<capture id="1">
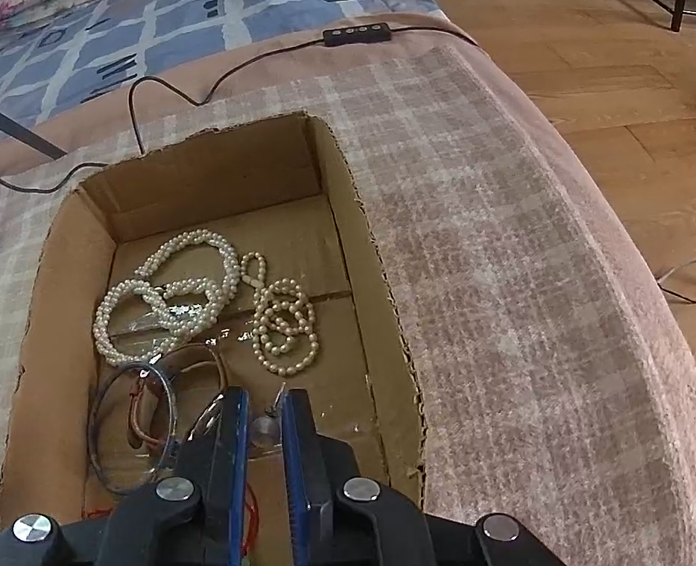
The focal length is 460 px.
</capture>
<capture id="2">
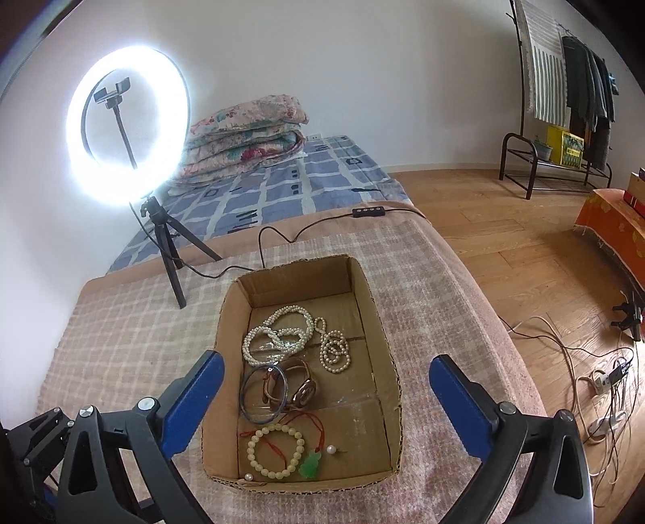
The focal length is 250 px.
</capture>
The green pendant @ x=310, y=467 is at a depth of 7 inches.
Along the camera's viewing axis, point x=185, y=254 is 21 inches out.
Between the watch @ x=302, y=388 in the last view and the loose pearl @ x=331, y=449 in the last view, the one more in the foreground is the loose pearl.
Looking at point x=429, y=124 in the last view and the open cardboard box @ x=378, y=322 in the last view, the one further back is point x=429, y=124 in the last view.
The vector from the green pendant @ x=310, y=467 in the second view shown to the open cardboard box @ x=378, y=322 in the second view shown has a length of 6 inches.
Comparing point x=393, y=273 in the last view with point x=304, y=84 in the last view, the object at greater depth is point x=304, y=84 in the last view.
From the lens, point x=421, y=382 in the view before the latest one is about 9 inches away.
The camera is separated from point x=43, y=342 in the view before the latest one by 8 inches.
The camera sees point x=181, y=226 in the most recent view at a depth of 16 inches.
